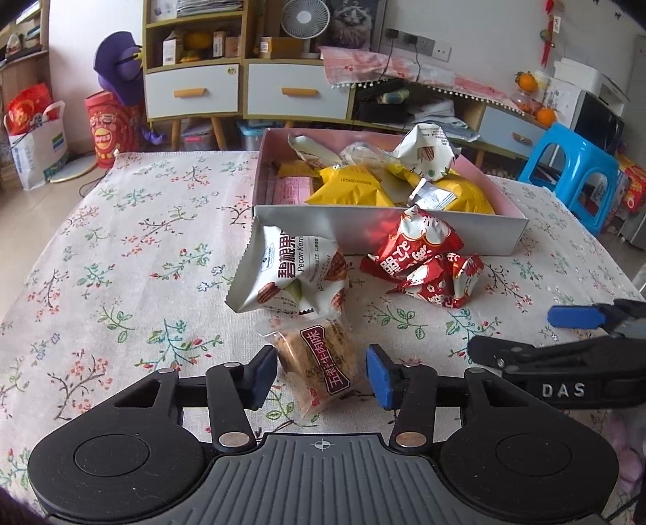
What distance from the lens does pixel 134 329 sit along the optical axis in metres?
0.17

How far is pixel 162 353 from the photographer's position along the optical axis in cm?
16.4

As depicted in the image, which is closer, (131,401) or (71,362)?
(131,401)

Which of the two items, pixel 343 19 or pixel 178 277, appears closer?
pixel 178 277

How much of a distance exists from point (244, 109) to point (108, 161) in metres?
0.67

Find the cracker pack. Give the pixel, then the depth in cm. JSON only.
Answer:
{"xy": [319, 364], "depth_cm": 14.0}

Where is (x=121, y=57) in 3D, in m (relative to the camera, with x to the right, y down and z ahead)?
(-0.776, -0.847, 0.716)

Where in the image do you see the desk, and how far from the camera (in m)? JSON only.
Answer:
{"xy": [121, 283], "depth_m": 0.198}

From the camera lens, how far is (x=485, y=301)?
219 millimetres

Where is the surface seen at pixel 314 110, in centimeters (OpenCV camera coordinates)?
(-3.3, -60.7, 96.5)

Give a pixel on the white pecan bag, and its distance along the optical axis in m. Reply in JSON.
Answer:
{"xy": [291, 275], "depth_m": 0.168}

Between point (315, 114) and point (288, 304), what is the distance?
99.8 cm

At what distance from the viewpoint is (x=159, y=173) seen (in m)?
0.33

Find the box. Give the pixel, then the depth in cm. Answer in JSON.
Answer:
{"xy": [363, 226], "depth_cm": 22.4}

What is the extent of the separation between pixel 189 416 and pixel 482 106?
1.32 metres

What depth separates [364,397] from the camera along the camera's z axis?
160 mm

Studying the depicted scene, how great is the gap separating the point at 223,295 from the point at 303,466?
166mm

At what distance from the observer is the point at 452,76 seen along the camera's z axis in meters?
0.91

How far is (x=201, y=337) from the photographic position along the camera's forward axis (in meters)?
0.18

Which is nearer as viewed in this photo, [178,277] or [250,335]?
[250,335]

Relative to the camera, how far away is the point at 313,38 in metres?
0.91
